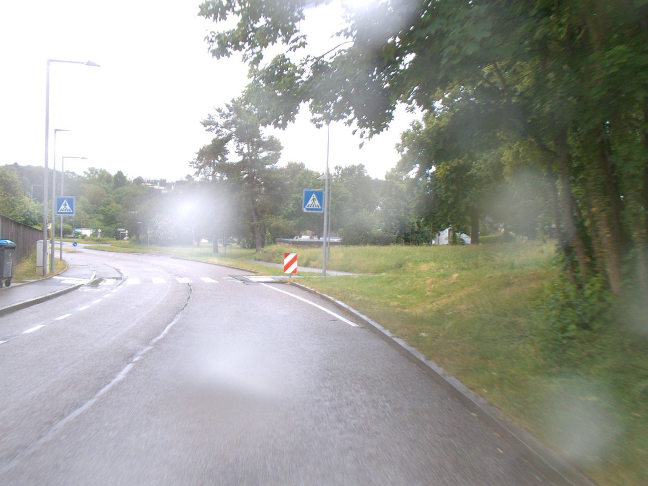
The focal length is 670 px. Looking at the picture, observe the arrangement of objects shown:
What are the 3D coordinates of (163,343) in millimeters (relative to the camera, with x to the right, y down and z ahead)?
(-2391, 1428, 9937)

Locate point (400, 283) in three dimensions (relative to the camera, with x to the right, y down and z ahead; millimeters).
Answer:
(2397, 1209, 21076)

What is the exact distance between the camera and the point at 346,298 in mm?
16782

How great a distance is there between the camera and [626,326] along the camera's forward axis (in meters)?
8.18

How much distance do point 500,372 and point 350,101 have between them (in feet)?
16.7

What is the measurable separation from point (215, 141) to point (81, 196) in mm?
35847

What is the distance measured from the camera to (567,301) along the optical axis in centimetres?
922

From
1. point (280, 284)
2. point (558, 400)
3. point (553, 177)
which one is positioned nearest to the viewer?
point (558, 400)

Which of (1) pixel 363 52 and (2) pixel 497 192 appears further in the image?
(2) pixel 497 192

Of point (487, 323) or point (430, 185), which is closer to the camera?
point (487, 323)

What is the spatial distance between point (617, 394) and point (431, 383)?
200 cm

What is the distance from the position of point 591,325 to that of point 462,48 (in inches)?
165

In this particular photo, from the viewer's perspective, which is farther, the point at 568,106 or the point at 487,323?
the point at 487,323

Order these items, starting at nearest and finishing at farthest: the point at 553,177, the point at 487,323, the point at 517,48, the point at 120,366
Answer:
the point at 517,48 < the point at 120,366 < the point at 553,177 < the point at 487,323

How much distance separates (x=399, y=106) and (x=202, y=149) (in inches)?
2756

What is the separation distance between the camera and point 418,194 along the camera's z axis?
49071 millimetres

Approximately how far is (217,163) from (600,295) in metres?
73.0

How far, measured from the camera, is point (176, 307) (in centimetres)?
1555

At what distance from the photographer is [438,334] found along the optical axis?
32.0 feet

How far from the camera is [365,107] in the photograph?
425 inches

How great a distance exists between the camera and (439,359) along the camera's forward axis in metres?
8.17

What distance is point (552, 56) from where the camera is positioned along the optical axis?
8.57 metres

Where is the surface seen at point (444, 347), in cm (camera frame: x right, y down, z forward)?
(157, 130, 878)
